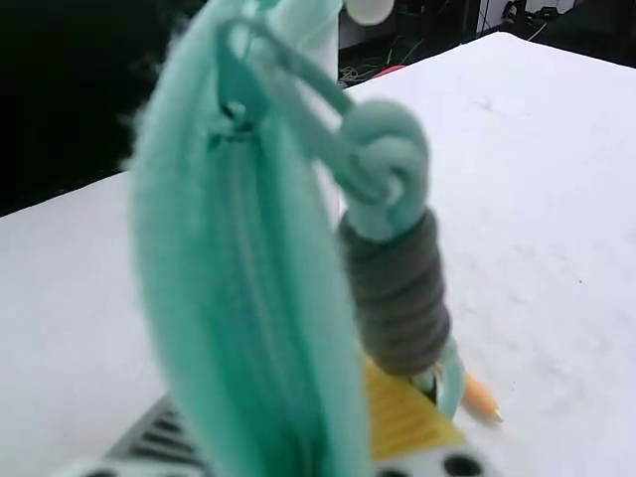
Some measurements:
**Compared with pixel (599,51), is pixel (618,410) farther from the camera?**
No.

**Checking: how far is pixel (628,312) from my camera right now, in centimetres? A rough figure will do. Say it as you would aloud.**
Twenty-nine centimetres.

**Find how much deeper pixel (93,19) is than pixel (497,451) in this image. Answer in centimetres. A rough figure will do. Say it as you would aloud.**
Twenty-five centimetres.

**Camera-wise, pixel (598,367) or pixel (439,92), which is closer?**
Pixel (598,367).

